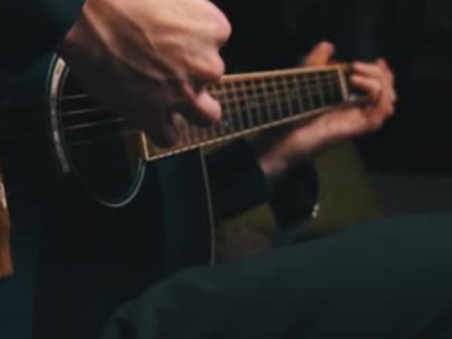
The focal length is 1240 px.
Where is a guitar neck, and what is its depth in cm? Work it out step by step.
Position in the image: (261, 103)
Opposite edges: (144, 148), (348, 69)
Apparent span = √((348 − 144)² + (148 − 69)²) = 219 px
True span ≈ 25.0 cm
Depth = focal length × true span / apparent span = 1240 × 25.0 / 219 = 141.6 cm
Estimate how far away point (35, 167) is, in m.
1.084
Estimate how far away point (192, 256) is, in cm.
129.2
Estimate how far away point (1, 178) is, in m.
1.050
